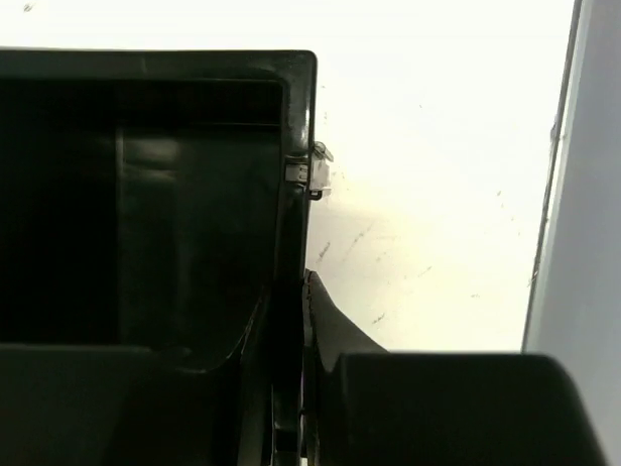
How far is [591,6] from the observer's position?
0.923 feet

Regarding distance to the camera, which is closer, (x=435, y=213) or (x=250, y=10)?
(x=250, y=10)

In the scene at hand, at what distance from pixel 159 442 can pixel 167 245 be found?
0.191 meters

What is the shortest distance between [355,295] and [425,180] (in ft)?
0.287

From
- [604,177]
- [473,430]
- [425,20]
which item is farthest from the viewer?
[604,177]

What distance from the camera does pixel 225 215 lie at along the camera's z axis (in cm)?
21.9

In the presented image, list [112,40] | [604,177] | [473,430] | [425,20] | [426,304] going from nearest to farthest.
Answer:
[473,430]
[112,40]
[425,20]
[426,304]
[604,177]

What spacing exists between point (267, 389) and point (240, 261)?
0.366ft

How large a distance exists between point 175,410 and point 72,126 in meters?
0.170

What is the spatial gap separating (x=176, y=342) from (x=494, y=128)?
0.246 metres

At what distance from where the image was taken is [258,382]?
9.6 centimetres

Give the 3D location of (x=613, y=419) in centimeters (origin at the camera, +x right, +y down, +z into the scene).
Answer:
(22.0, 13.5, 28.4)

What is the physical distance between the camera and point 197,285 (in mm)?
225

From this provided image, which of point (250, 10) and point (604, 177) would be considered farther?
point (604, 177)

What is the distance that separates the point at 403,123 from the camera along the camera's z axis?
24.8 cm

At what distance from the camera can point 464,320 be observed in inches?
11.07

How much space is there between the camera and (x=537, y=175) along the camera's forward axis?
0.928 ft

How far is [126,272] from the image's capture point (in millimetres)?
221

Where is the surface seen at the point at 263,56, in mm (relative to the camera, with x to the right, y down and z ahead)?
(-14, -53, 118)

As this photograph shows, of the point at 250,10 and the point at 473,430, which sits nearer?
the point at 473,430

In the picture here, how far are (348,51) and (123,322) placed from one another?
0.203 m

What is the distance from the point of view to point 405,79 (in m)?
0.244

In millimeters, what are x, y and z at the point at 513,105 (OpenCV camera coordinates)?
(139, -87, 270)
